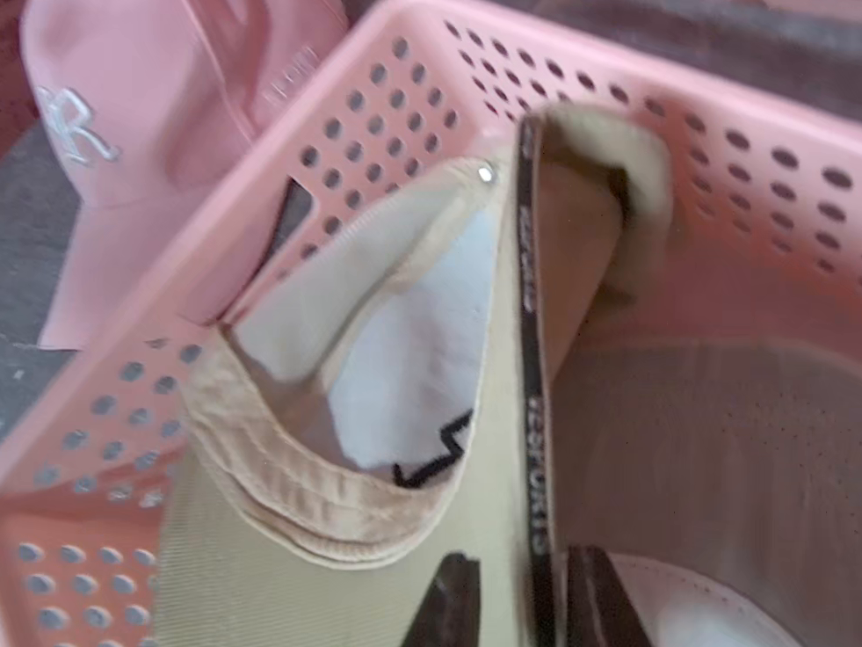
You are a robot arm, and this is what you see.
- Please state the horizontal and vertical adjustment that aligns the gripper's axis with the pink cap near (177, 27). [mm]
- 186 millimetres left / 45 millimetres up
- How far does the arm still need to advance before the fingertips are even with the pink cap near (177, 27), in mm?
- 272 millimetres
